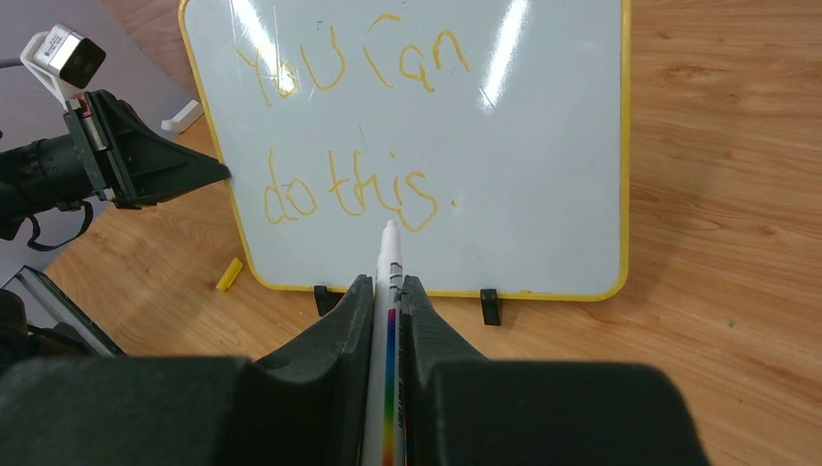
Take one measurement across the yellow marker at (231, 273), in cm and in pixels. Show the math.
True size ≈ 4.2 cm
Opposite edges: (220, 291), (240, 260)
Apparent size = √((240 − 220)² + (291 − 260)²) = 37 px
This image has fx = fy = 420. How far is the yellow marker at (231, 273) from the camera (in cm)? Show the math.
Distance = focal length × true size / apparent size = 420 × 4.2 / 37 = 47.7 cm
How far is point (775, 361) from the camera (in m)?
0.276
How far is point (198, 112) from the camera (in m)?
0.757
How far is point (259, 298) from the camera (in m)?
0.464
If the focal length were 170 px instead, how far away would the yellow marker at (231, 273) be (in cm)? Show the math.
Distance = focal length × true size / apparent size = 170 × 4.2 / 37 = 19.3 cm
